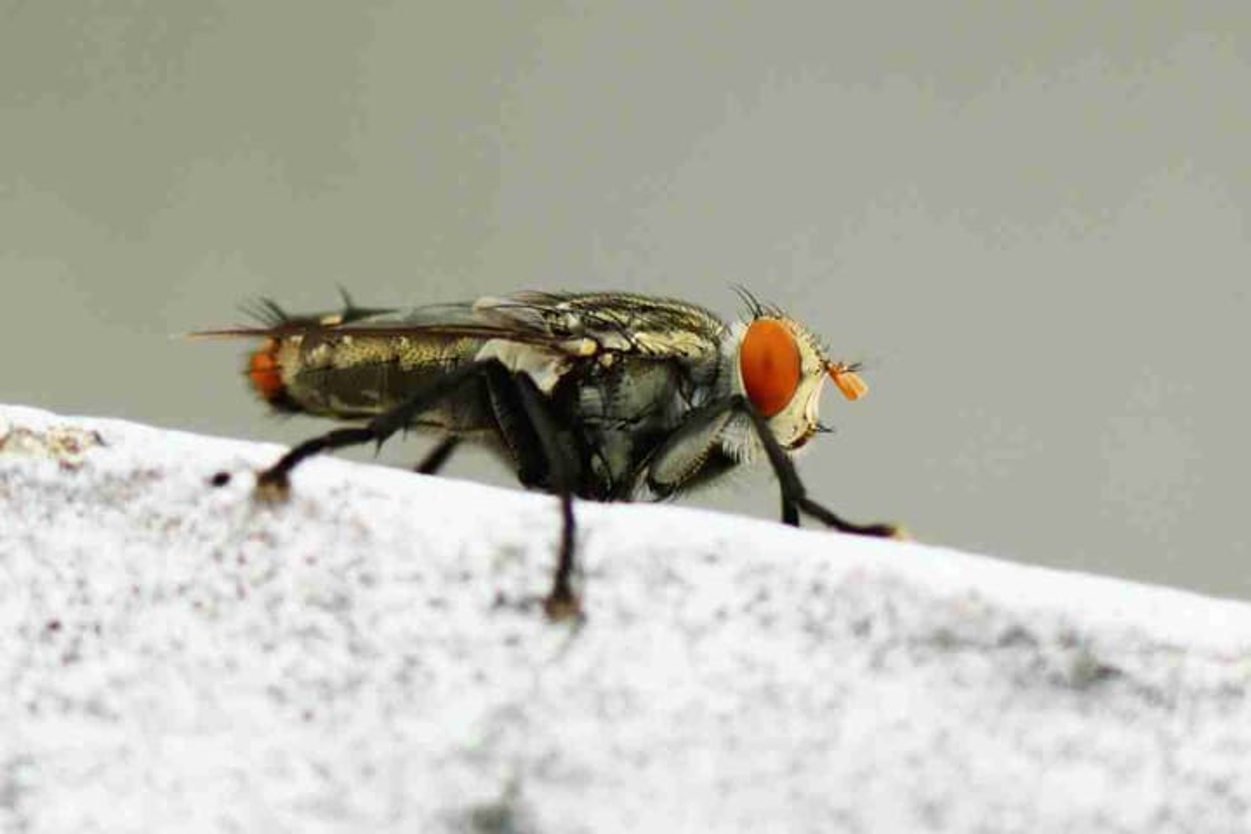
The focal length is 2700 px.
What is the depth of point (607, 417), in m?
0.049
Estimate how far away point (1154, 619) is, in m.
0.036
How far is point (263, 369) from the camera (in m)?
0.050
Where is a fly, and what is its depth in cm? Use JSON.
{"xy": [560, 391], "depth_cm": 4.8}
